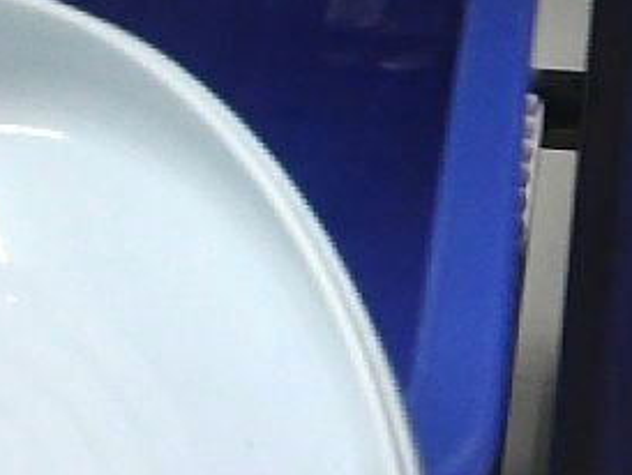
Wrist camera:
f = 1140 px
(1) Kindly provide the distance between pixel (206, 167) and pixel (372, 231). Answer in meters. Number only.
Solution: 0.335
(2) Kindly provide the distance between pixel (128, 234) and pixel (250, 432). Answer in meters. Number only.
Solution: 0.034
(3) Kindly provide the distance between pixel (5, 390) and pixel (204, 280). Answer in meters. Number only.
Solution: 0.035
